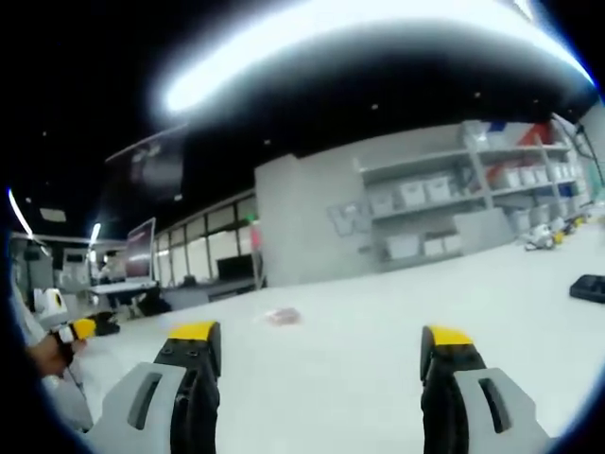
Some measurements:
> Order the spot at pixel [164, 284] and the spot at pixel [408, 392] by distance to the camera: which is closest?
spot at pixel [408, 392]
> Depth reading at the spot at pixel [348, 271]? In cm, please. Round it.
276
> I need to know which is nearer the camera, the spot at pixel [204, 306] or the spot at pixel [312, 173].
spot at pixel [204, 306]
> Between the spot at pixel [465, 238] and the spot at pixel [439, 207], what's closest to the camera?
spot at pixel [465, 238]
